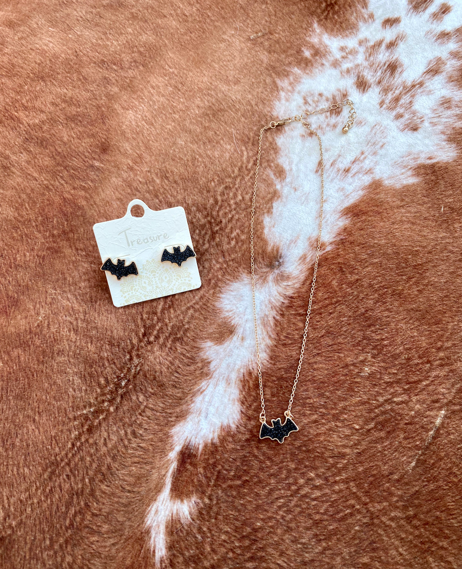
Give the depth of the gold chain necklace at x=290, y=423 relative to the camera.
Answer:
around 327 millimetres
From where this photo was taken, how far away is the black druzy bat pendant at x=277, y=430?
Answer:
around 325 millimetres
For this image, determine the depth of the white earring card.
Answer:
around 347 millimetres
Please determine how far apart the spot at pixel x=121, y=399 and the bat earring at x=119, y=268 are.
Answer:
around 82 millimetres
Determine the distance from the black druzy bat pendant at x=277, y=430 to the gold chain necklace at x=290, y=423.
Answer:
around 9 millimetres
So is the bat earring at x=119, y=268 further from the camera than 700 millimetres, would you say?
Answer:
nope
